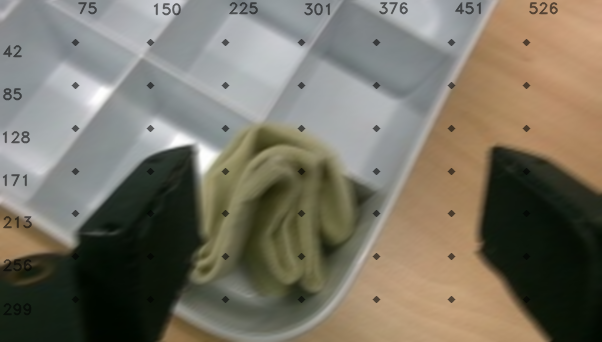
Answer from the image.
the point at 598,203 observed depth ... 0.072 m
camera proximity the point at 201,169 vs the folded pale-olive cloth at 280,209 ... the folded pale-olive cloth at 280,209
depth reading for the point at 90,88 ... 0.249 m
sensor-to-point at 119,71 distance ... 0.240 m
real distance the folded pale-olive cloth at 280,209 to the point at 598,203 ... 0.132 m
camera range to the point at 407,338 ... 0.235 m
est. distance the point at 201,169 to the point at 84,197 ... 0.058 m
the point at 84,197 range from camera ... 0.224 m
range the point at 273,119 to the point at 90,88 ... 0.109 m
